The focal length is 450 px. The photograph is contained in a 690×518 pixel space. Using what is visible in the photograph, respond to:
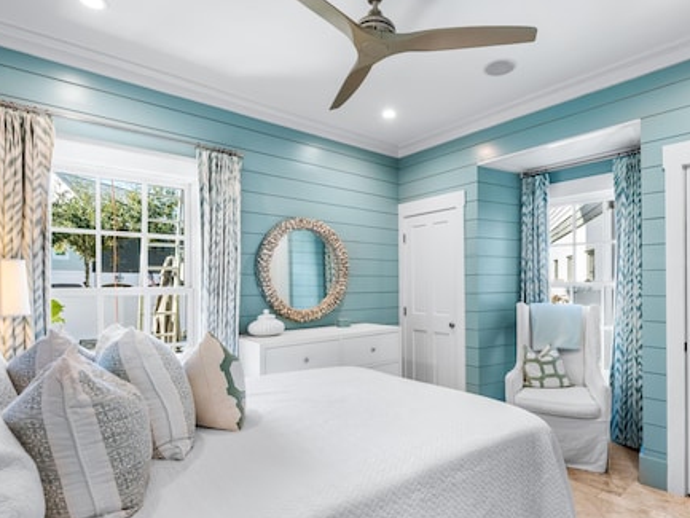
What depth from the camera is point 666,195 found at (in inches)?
101

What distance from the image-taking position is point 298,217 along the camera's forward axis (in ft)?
12.7

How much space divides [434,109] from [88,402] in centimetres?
319

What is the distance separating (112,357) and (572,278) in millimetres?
3655

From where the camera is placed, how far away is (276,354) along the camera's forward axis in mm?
3251

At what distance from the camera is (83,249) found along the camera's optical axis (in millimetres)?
3135

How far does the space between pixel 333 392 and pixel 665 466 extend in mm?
2117

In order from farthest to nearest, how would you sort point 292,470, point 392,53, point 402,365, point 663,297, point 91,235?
point 402,365
point 91,235
point 663,297
point 392,53
point 292,470

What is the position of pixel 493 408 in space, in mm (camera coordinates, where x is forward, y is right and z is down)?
(1784, 616, 620)

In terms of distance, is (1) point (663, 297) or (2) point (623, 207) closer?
(1) point (663, 297)

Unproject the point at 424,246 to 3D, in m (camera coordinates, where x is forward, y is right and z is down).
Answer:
(4.22, 0.76, -0.11)

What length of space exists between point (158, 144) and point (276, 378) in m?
1.85

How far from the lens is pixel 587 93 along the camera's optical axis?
3019 millimetres

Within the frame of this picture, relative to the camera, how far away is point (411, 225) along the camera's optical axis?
4379mm

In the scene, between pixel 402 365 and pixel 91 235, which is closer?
pixel 91 235

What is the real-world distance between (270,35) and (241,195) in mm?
1245

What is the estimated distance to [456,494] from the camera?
1277 millimetres

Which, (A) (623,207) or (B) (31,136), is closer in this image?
(B) (31,136)

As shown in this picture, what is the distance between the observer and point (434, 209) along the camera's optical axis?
4.12m

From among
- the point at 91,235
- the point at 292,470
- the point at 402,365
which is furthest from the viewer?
the point at 402,365

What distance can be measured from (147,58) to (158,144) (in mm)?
528

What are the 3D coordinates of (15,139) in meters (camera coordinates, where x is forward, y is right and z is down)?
(2.68, -1.76, -0.63)

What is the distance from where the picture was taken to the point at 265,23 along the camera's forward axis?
8.38 ft
